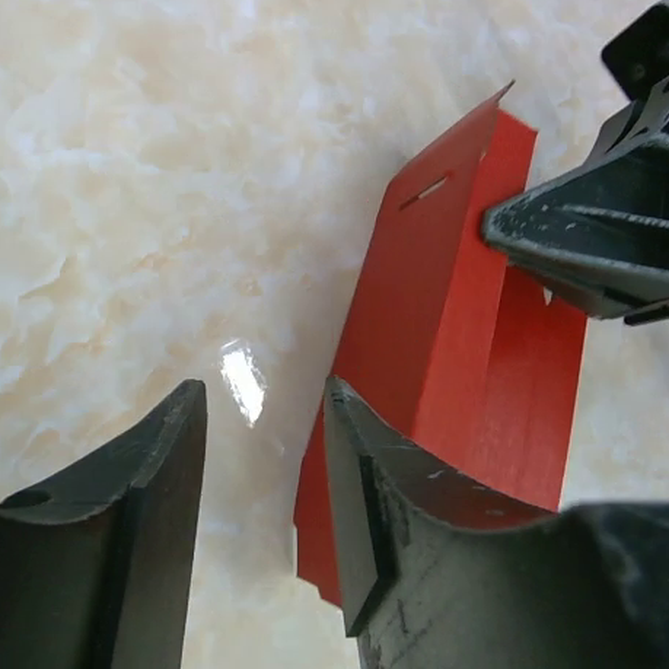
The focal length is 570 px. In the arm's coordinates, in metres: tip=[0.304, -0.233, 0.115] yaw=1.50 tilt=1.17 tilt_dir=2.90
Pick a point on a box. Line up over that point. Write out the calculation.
Box: at (449, 335)
Going straight down, the gripper lands at: (177, 425)
Offset right in the picture ≈ 0.080 m
Offset up in the picture ≈ 0.028 m
Picture right, in the arm's axes = (cos(yaw), sin(yaw)) = (cos(1.50), sin(1.50)) = (0.071, 0.997)
Picture up, in the arm's axes = (-sin(yaw), cos(yaw)) = (-0.997, 0.071)
Move = offset right × picture right + offset up × picture up = 0.080 × (0.071, 0.997) + 0.028 × (-0.997, 0.071) = (-0.022, 0.082) m
Goal = tip + move = (0.304, -0.233) + (-0.022, 0.082) = (0.282, -0.151) m
Distance to move = √((-0.022)² + 0.082²) = 0.085 m
Lined up already (within 0.02 m)? 0.085 ≥ 0.02, so no
